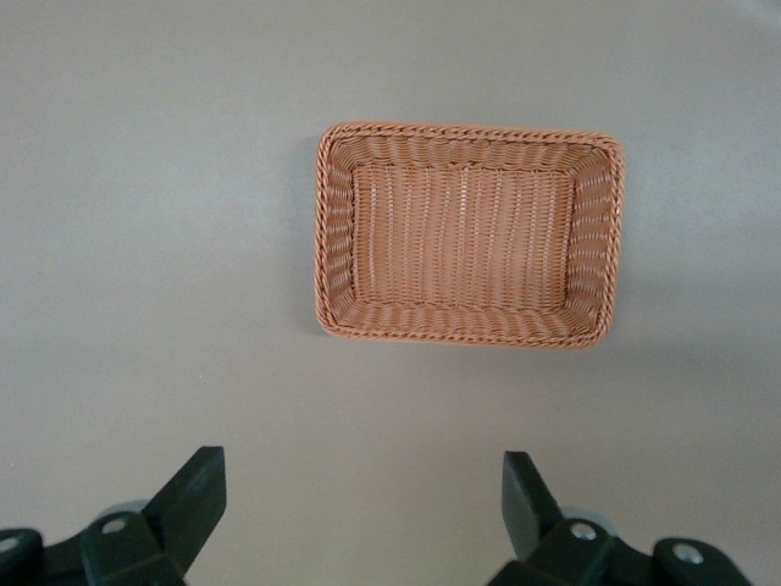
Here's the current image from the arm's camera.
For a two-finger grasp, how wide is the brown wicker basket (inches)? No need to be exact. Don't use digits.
ten inches

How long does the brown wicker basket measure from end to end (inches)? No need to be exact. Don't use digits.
fourteen inches

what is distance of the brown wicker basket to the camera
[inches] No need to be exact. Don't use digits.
twenty-three inches

